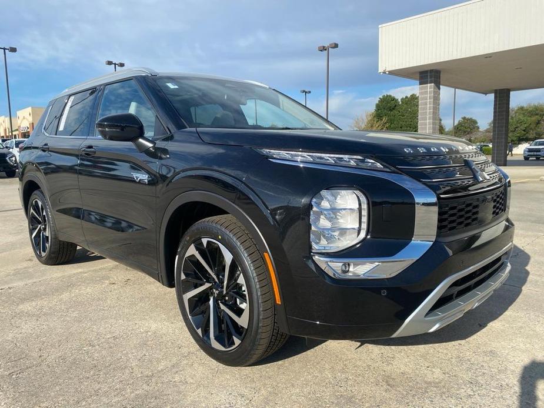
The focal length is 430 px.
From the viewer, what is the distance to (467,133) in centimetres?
7638

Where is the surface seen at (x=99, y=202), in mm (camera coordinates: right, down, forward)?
(-1337, -11, 3316)

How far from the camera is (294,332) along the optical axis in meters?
2.09

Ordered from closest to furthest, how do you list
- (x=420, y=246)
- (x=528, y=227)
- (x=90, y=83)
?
(x=420, y=246), (x=90, y=83), (x=528, y=227)

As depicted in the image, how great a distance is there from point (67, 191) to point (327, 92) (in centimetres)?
2544

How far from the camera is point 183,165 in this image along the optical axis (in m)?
2.53

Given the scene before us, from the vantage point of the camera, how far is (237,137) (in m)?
2.36

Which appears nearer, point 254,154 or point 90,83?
point 254,154

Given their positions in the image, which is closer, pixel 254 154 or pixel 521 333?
pixel 254 154

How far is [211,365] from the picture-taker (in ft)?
8.11

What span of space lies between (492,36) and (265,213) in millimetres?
16330

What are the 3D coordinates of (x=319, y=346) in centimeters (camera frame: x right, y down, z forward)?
(29, 88, 265)

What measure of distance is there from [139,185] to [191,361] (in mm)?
1178

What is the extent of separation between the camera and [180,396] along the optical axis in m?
2.17

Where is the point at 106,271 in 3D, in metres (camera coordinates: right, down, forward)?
(-1.65, 0.67, 4.28)

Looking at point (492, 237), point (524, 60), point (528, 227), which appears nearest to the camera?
point (492, 237)

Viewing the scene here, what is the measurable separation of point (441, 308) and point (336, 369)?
70 cm

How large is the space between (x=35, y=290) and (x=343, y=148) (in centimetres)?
313

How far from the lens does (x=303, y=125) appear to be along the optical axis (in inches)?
134

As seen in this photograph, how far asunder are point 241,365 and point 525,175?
16.6 metres

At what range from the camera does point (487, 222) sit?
238cm

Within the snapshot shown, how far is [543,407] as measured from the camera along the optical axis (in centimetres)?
201
